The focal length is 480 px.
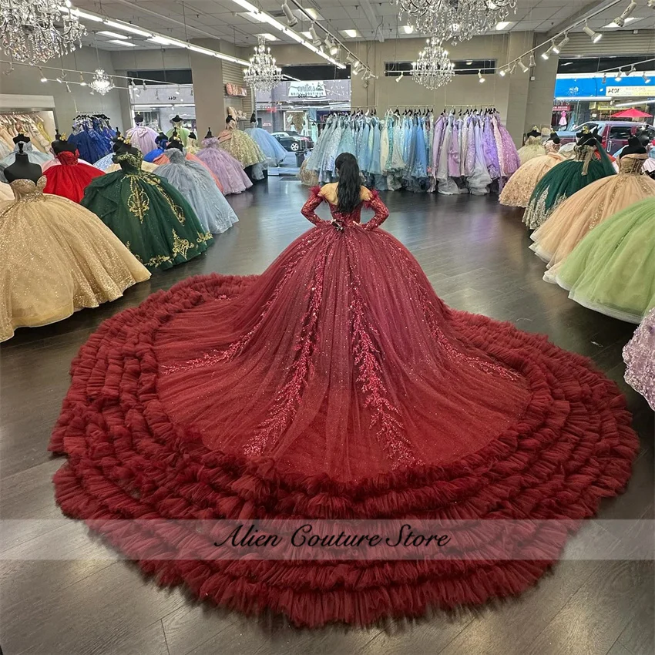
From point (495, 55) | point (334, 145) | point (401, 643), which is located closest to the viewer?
point (401, 643)

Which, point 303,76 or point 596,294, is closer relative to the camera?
point 596,294

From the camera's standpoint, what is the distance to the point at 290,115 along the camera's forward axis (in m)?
12.0

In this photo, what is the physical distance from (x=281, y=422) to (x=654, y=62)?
1192 cm

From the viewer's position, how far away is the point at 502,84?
11.3m

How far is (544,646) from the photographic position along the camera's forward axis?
4.50 ft

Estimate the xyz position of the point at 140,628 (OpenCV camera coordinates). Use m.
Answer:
(-0.55, 0.88, 1.41)

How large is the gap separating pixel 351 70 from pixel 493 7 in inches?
343

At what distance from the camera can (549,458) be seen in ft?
6.55

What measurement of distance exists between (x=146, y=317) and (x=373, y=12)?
27.3ft

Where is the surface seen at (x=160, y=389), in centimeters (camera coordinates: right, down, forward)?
(-84, 31, 244)

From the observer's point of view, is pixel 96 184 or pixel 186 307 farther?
pixel 96 184

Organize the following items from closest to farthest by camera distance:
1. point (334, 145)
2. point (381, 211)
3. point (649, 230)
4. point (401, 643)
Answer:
point (401, 643), point (381, 211), point (649, 230), point (334, 145)

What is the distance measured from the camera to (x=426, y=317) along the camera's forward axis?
2.51 metres

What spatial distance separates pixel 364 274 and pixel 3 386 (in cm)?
209

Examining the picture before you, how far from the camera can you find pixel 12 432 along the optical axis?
229 cm

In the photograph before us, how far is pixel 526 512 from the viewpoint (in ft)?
5.72

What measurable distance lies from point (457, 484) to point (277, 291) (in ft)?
4.34

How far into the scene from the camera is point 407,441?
2037mm

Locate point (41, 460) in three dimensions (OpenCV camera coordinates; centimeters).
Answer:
(-124, 58, 210)

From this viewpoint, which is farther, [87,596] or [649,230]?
[649,230]

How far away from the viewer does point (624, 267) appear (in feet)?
9.82

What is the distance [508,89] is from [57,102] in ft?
33.3
